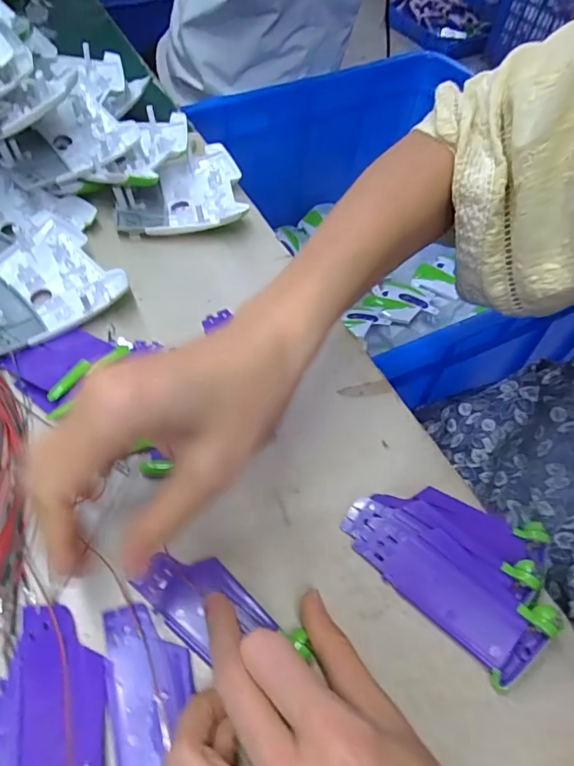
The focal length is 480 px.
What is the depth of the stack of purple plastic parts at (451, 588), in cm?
25.0
